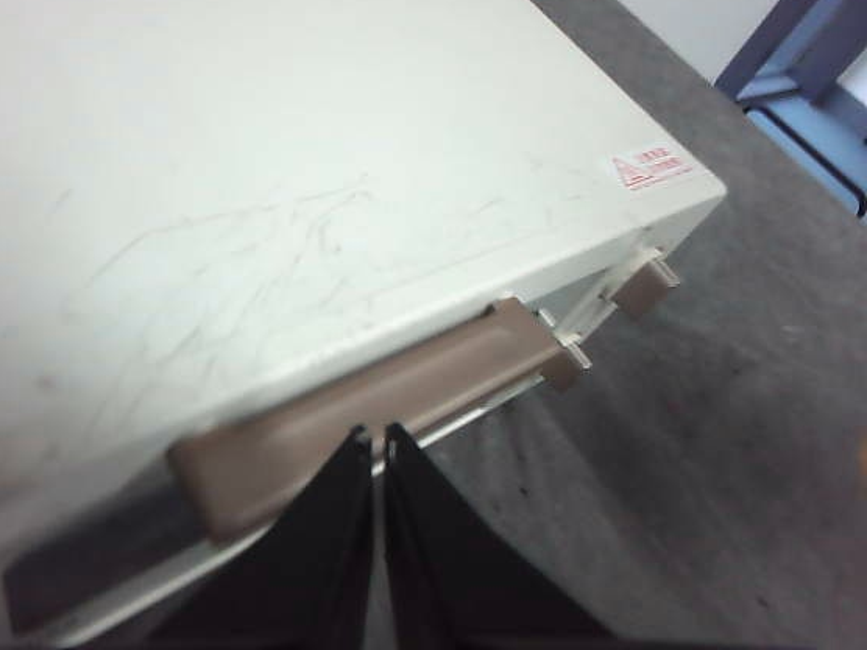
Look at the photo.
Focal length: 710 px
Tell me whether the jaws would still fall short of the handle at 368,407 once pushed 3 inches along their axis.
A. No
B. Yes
A
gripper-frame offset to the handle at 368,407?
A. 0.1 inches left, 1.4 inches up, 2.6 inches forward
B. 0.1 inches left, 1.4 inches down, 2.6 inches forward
B
